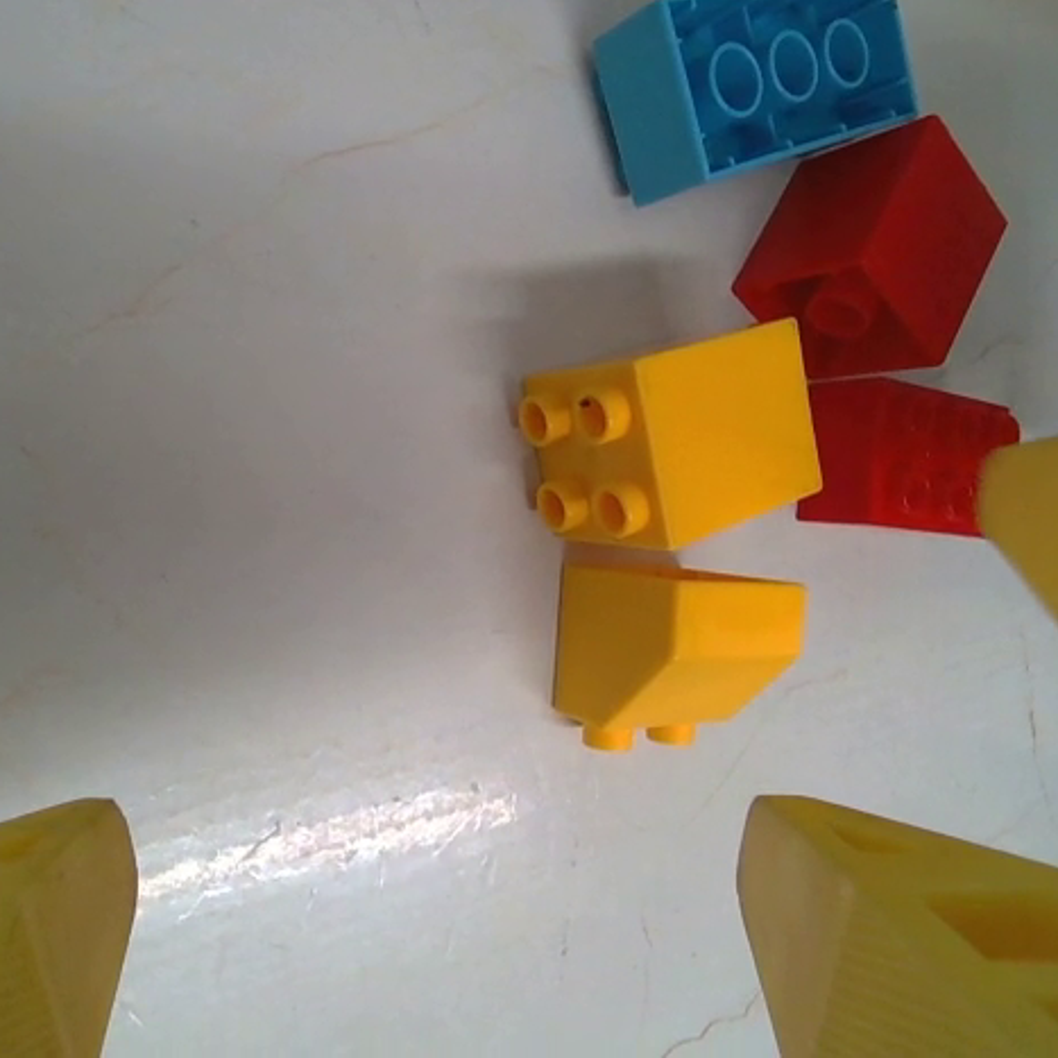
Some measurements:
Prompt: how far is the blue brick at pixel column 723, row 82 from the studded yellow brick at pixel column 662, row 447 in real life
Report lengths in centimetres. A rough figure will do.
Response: 7 centimeters.

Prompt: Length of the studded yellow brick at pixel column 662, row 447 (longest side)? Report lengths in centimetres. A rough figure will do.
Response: 5 centimeters.

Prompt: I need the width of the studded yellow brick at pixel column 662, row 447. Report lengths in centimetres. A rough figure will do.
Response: 3 centimeters.

